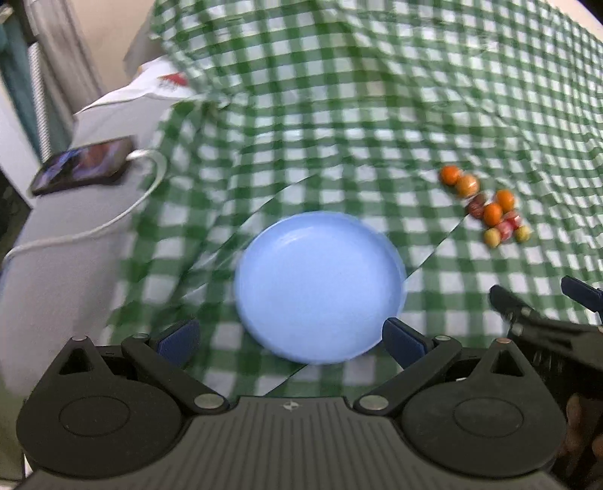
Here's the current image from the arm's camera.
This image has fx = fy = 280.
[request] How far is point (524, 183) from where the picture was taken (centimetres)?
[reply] 42.3 centimetres
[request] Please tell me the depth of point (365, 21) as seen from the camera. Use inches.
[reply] 16.7 inches
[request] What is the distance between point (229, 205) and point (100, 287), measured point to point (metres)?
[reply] 0.252 metres
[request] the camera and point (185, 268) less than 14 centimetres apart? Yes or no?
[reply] no
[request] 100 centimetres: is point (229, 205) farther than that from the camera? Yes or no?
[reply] no
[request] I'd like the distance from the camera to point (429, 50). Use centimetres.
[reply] 44.6 centimetres
